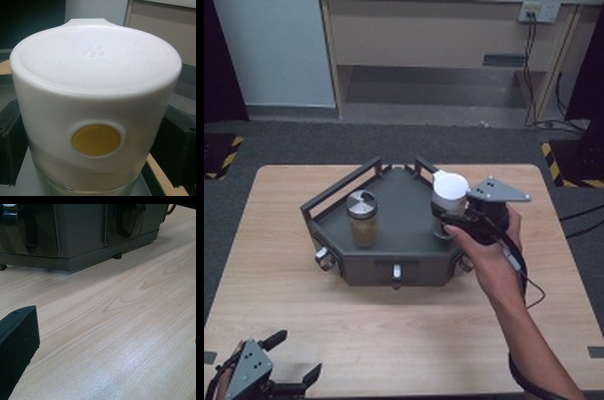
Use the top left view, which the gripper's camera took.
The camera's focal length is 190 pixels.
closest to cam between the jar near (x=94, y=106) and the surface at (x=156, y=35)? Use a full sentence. From the camera's viewpoint, the closer of the jar near (x=94, y=106) and the surface at (x=156, y=35) is the jar near (x=94, y=106).
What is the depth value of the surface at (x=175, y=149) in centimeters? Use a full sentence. In this image, the depth of the surface at (x=175, y=149) is roughly 7.4 centimeters.
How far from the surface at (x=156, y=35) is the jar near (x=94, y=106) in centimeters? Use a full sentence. From the jar near (x=94, y=106) to the surface at (x=156, y=35) it is 139.9 centimeters.
